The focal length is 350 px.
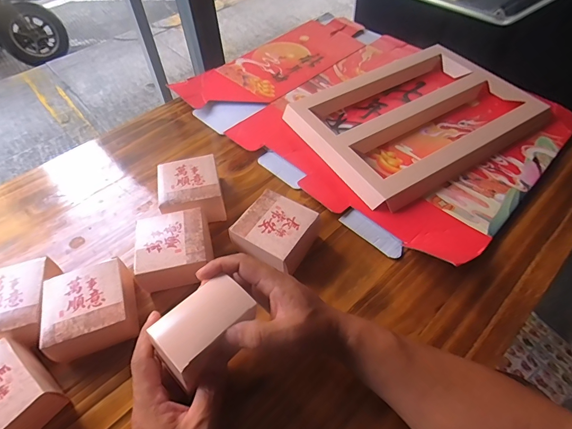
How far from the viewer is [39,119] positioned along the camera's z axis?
202.1 centimetres

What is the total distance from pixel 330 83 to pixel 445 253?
0.45 metres

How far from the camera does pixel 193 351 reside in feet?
0.96

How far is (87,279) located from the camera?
0.42m

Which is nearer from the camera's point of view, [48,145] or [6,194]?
[6,194]

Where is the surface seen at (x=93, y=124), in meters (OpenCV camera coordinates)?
(-1.079, -0.509, 1.984)

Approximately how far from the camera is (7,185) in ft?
1.98

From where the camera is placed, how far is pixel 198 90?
28.14 inches

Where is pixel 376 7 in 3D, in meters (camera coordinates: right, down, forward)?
(0.405, -0.921, 1.540)

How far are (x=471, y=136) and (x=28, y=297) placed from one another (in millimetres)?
688

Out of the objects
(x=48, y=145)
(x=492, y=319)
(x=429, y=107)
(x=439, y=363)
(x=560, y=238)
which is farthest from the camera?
(x=48, y=145)

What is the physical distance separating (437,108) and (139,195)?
56.1 centimetres

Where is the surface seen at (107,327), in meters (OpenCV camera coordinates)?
(-0.192, 0.121, 0.383)

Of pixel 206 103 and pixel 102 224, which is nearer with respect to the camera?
pixel 102 224

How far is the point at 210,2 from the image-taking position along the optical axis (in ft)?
3.34

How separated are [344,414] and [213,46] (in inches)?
42.62

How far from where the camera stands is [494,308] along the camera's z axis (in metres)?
0.43

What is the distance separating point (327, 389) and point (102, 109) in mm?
2185

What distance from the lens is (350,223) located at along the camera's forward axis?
0.52m

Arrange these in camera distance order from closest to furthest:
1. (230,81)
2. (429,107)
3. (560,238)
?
1. (560,238)
2. (429,107)
3. (230,81)

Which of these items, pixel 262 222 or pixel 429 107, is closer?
pixel 262 222

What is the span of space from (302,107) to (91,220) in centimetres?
39.8

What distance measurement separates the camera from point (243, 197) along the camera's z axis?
1.805 ft
